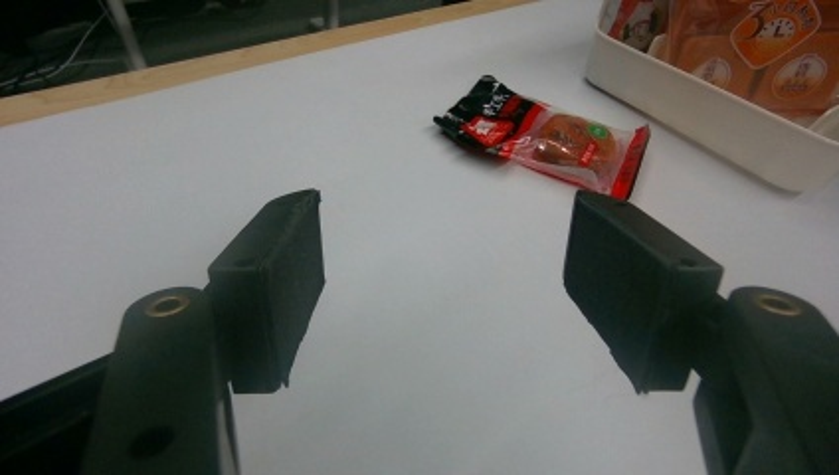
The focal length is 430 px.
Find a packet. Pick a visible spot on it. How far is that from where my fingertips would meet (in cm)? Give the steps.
Where the fingertips would meet: at (438, 219), depth ≈ 10.8 cm
Packet: at (505, 123), depth ≈ 34.2 cm
Forward = object depth - fingertip depth = 34.2 - 10.8 = 23.4 cm
Right of the fingertips ≈ 6.4 cm
Down from the fingertips ≈ -8.6 cm
Distance = sqrt(forward^2 + right^2 + down^2) = sqrt(23.4^2 + 6.4^2 + (-8.6)^2) = 25.7 cm
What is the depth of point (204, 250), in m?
0.241
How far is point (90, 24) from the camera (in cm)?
160.9
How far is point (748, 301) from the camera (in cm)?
7.1
